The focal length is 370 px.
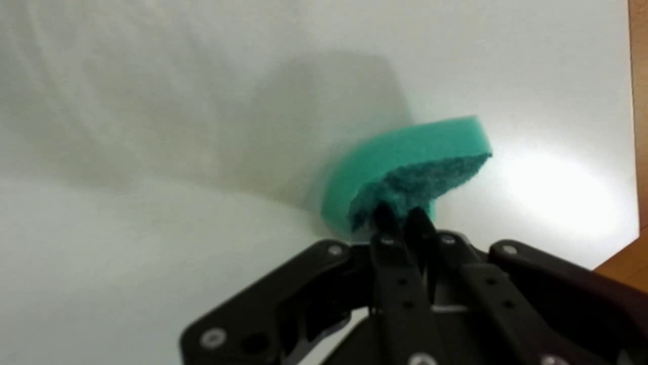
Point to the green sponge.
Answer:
[405, 147]

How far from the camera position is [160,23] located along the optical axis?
109 millimetres

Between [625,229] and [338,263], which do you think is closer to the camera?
[338,263]

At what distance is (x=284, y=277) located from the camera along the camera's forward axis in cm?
10.6

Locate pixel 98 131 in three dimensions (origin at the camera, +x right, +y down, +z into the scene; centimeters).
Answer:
(-7.3, -1.7, 11.8)

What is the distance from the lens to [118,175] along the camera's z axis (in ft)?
0.42

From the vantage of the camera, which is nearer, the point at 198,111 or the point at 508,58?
the point at 198,111

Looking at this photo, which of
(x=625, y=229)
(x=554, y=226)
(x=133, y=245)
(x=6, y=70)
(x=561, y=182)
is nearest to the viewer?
(x=6, y=70)

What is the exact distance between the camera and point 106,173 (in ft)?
0.41

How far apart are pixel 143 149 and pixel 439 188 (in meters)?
0.11

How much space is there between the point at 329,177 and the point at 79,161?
0.294ft

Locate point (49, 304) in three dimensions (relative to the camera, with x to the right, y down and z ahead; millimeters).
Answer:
(-108, 47, 144)

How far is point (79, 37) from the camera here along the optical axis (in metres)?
0.10

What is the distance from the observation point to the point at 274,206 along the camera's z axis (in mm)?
156

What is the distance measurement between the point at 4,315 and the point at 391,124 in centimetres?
16.6

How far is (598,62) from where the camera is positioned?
0.569 feet

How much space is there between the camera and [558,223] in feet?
0.77
